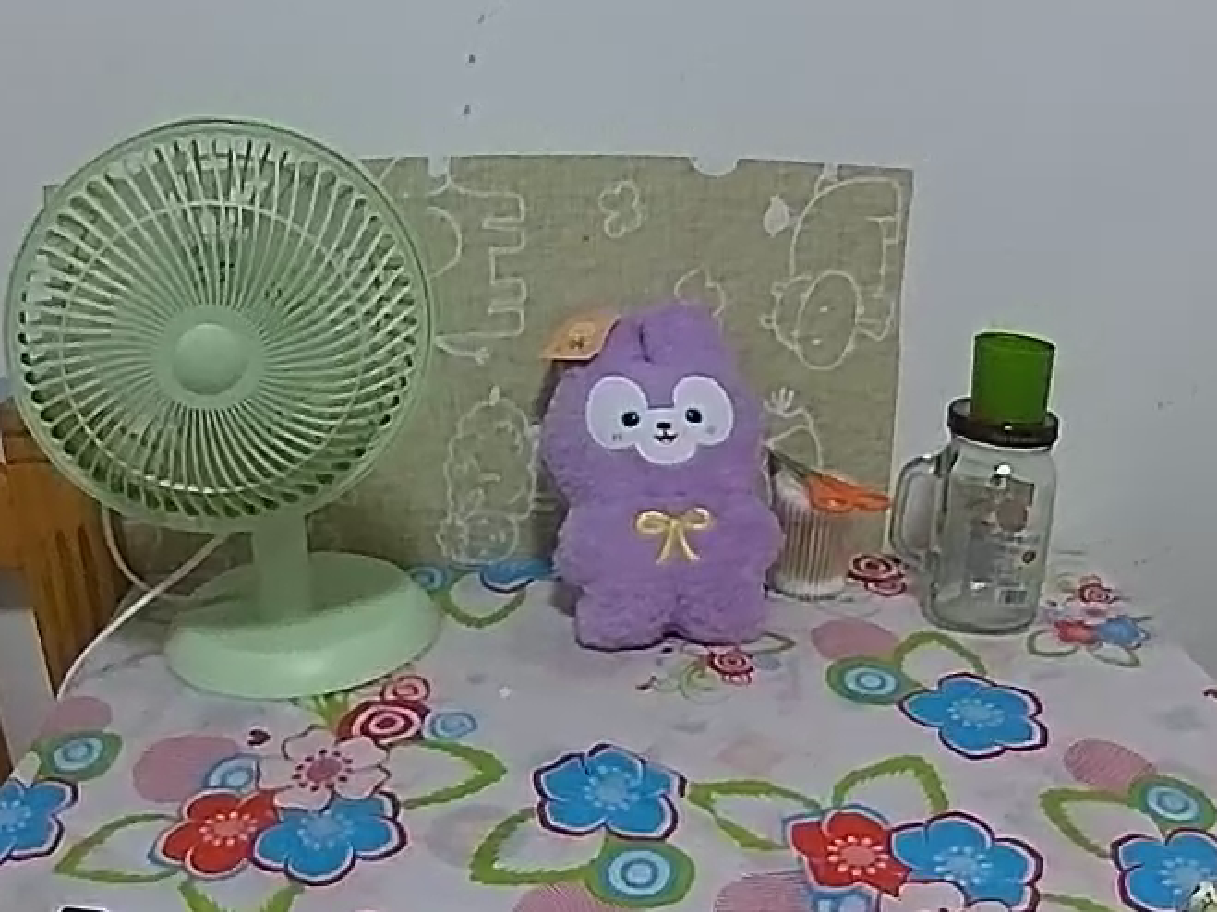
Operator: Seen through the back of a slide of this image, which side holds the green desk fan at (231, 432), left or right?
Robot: Right.
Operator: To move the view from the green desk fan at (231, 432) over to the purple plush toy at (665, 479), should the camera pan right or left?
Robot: Right.
